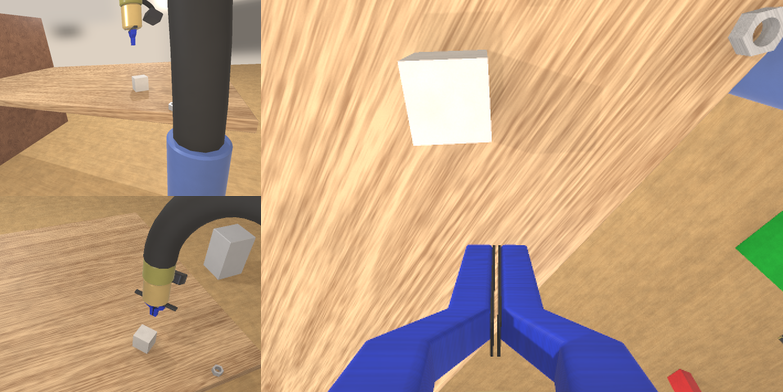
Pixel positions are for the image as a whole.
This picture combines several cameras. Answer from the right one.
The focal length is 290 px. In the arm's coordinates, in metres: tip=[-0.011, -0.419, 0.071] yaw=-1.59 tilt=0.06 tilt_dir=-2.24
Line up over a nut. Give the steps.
Nut: pixel (767, 36)
Going straight down, the gripper lands at: (489, 133)
Gap right in the picture: about 0.187 m
Gap up in the picture: about 0.055 m
Picture right, in the arm's axes = (cos(yaw), sin(yaw)) = (cos(-1.59), sin(-1.59)) = (-0.019, -1.000)
Picture up, in the arm's axes = (-sin(yaw), cos(yaw)) = (1.000, -0.019)
Move = gap right * picture right + gap up * picture up = 0.187 * (-0.019, -1.000) + 0.055 * (1.000, -0.019) = (0.051, -0.188) m
Target = tip + move = (-0.011, -0.419) + (0.051, -0.188) = (0.040, -0.607) m
Distance to move = sqrt(0.051^2 + (-0.188)^2) = 0.195 m
Lined up before moving (within 0.02 m)? 0.195 >= 0.02, so no
